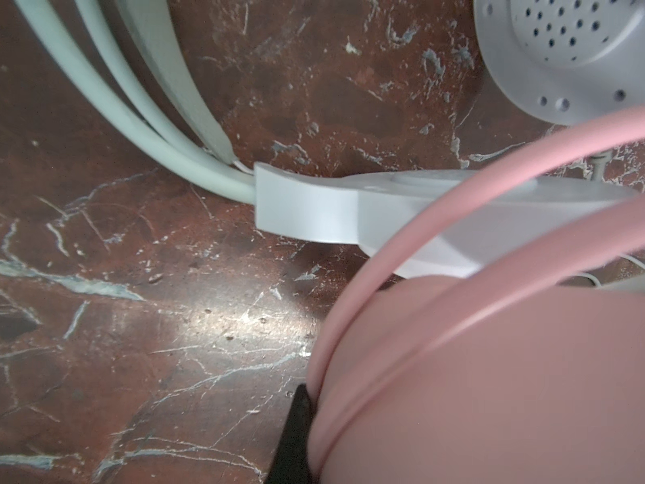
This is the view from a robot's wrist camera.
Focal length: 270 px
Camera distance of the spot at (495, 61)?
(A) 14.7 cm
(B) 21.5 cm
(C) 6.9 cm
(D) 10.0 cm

A

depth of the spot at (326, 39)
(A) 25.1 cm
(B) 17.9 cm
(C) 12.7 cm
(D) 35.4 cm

C

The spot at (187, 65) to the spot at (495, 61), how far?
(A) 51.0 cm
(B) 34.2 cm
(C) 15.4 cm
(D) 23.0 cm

C

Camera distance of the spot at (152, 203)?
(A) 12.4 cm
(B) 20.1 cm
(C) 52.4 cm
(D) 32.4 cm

A

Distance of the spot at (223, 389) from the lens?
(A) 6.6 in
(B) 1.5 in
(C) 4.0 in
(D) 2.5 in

A

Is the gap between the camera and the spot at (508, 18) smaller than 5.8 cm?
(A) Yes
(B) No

B

